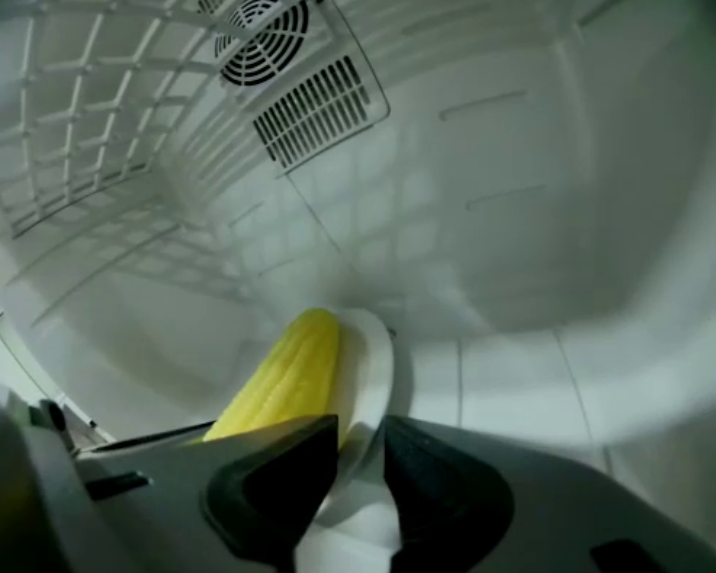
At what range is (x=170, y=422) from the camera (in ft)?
0.480

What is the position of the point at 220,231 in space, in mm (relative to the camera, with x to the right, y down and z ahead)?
(-149, -63, 217)

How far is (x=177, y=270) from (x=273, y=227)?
116mm

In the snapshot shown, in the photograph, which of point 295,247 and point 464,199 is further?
point 295,247

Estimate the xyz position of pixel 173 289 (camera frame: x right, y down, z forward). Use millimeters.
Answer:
(-188, -2, 187)

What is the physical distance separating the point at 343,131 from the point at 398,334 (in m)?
0.155

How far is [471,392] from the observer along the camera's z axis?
106 millimetres

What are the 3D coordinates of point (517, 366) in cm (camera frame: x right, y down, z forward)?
(9.3, 4.4, 10.5)

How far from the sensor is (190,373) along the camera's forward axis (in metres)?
0.181

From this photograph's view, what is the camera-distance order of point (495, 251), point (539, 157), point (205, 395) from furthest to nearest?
point (205, 395)
point (495, 251)
point (539, 157)

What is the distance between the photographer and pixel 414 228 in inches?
6.20

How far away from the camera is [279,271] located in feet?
0.727

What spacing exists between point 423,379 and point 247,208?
0.681 feet

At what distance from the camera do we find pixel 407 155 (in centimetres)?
13.4

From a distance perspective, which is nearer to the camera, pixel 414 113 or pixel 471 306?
pixel 414 113

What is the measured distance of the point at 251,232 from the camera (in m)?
0.205

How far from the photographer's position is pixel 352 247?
0.598 ft

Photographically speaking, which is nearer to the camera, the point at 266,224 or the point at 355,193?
the point at 355,193

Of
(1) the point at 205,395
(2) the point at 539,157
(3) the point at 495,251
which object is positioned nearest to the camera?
(2) the point at 539,157

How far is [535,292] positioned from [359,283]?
14.1 cm

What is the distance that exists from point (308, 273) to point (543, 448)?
215mm

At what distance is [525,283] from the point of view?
5.38 inches

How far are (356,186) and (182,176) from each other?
7.67 inches
